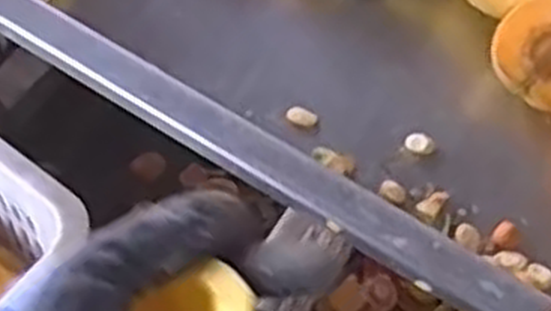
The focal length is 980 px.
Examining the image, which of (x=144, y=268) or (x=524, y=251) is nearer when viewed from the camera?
(x=144, y=268)

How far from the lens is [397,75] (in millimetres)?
547

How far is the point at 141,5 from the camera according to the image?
555 millimetres

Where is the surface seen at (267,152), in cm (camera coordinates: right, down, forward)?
(-0.4, -0.1, 45.4)

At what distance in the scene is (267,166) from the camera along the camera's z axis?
45.0cm

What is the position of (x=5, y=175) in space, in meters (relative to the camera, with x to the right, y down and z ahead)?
(-0.182, 0.013, 0.650)

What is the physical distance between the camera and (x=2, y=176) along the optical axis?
65.1cm

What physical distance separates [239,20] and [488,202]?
0.175 metres

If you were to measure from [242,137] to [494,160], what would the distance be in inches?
5.76

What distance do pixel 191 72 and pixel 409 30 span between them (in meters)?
0.129

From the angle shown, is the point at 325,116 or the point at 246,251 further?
the point at 325,116

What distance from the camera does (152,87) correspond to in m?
0.468

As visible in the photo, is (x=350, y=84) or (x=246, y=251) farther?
(x=350, y=84)

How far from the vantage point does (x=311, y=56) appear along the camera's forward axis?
554 millimetres

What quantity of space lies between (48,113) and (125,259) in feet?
1.714

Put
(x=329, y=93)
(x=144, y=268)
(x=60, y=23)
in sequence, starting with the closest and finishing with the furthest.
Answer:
(x=144, y=268), (x=60, y=23), (x=329, y=93)

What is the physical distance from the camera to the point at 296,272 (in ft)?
1.095

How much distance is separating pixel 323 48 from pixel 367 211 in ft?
0.474

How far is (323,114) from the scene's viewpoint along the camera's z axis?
52.7 cm

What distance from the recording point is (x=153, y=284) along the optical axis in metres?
0.331

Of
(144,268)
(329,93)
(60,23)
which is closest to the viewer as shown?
(144,268)

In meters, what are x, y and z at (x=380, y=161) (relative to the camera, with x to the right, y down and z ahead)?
(0.054, 0.003, 0.511)
